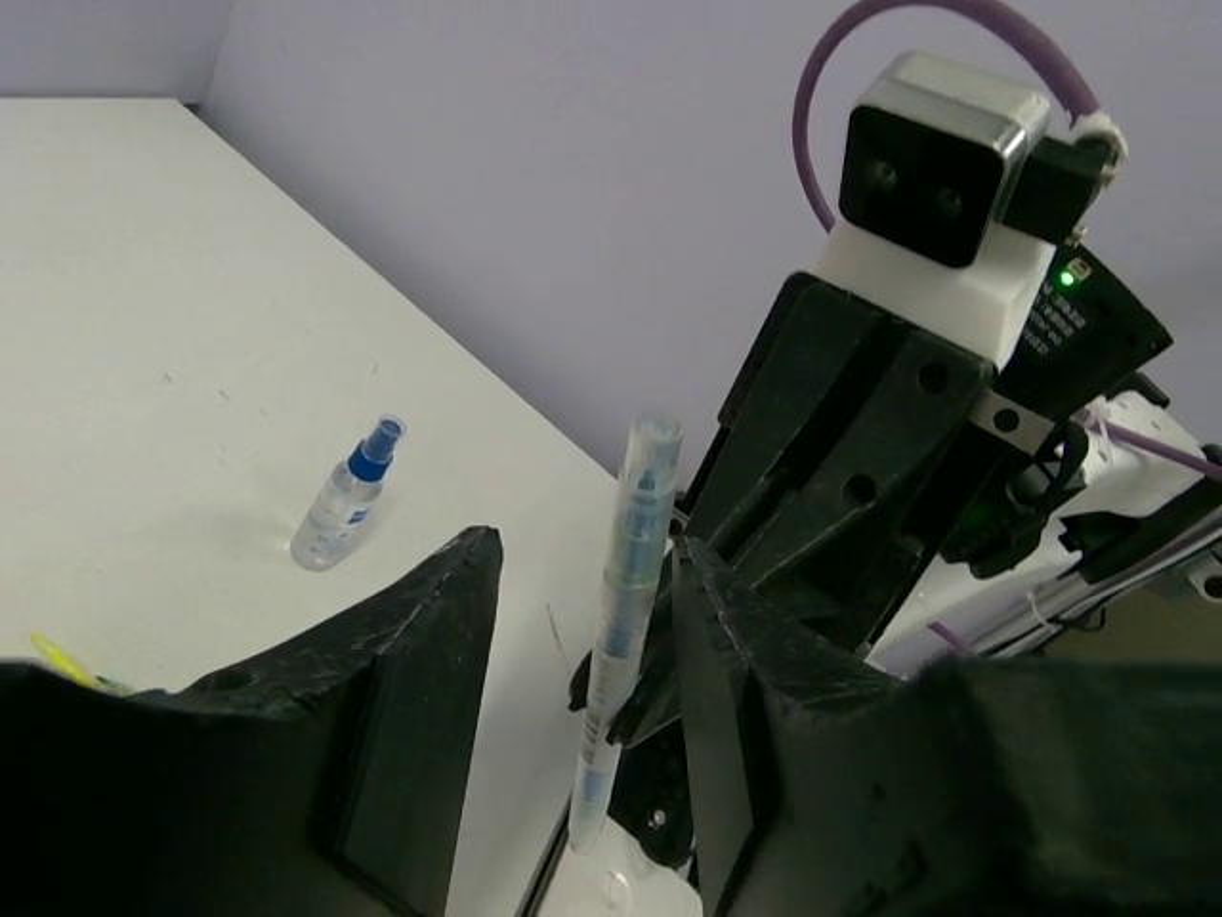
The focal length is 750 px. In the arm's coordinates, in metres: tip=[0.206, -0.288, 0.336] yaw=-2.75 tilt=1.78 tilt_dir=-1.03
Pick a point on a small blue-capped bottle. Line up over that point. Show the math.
Small blue-capped bottle: at (325, 539)
Going straight down, the gripper lands: below the image
Gap right in the image ≈ -0.024 m
Gap up in the image ≈ 0.245 m
Image right, in the arm's axes = (cos(yaw), sin(yaw)) = (cos(-2.75), sin(-2.75)) = (-0.924, -0.382)
Image up, in the arm's axes = (-sin(yaw), cos(yaw)) = (0.382, -0.924)
Move = gap right × image right + gap up × image up = -0.024 × (-0.924, -0.382) + 0.245 × (0.382, -0.924) = (0.116, -0.217) m
Goal = tip + move = (0.206, -0.288) + (0.116, -0.217) = (0.322, -0.505) m
Distance to move = √(0.116² + (-0.217)²) = 0.246 m
Lined up before the move (within 0.02 m)? 0.246 ≥ 0.02, so no
